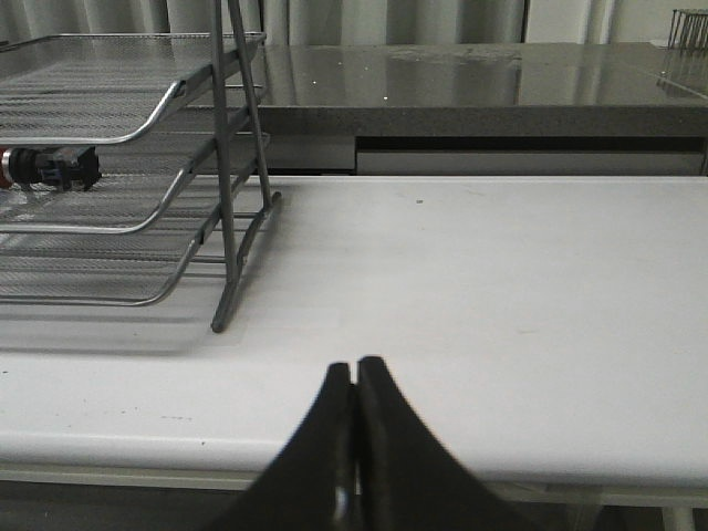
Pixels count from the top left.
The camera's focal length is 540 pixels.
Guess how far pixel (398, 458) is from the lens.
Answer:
About 75 mm.
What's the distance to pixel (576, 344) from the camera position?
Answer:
About 416 mm.
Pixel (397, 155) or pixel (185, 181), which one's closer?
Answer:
Pixel (185, 181).
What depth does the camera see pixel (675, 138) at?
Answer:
About 696 mm.
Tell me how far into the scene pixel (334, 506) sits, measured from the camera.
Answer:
About 64 mm.
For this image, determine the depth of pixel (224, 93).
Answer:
About 443 mm.
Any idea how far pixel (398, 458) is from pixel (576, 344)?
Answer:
About 381 mm.
